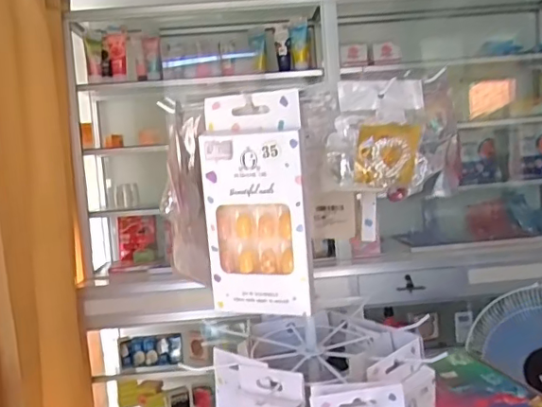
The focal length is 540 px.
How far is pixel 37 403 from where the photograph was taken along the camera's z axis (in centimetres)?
144.1

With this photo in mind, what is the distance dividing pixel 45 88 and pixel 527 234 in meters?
1.891

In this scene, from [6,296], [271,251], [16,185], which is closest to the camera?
[271,251]

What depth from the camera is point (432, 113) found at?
431mm

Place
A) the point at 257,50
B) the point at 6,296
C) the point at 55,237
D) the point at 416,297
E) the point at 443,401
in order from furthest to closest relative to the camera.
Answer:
1. the point at 257,50
2. the point at 416,297
3. the point at 55,237
4. the point at 6,296
5. the point at 443,401

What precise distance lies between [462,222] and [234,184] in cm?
219.5

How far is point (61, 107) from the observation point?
1.647m

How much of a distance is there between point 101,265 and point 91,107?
0.621 m

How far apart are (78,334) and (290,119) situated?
1.547 m

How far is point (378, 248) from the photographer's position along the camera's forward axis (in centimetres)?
200.6

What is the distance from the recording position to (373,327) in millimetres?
496

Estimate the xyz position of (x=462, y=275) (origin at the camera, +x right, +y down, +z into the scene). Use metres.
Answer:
(0.655, 0.248, 1.857)

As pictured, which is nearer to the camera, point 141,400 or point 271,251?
point 271,251

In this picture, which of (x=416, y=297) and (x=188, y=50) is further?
(x=188, y=50)

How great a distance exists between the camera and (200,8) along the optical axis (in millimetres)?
2026

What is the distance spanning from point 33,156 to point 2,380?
58.8 cm

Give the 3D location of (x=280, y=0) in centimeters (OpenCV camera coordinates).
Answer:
(3.4, -74.5, 197.1)

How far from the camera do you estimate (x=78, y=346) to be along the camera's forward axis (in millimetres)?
1665

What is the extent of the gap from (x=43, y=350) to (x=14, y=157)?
1.746 ft

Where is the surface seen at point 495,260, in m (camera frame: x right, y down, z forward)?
(0.760, 0.194, 1.839)

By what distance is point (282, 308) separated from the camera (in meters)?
0.350

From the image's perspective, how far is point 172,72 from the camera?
215.3 cm

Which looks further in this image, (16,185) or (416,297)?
(416,297)
